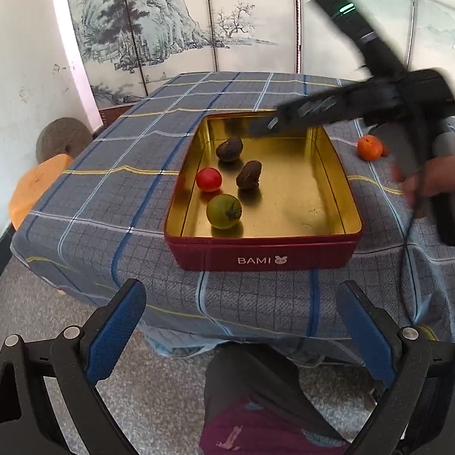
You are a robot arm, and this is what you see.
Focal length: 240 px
the orange cushion vs the grey plaid cloth farther:
The orange cushion.
which nearer the green fruit seen at (224,207) or the red fruit seen at (209,179):
The green fruit.
distance from the red fruit seen at (209,179) to the green fruit seen at (224,207):
59 millimetres.
the dark brown fruit seen at (231,148) camera distance:
326 millimetres.
the orange cushion seen at (38,179) to the grey plaid cloth seen at (93,234) straight line:
729 millimetres.
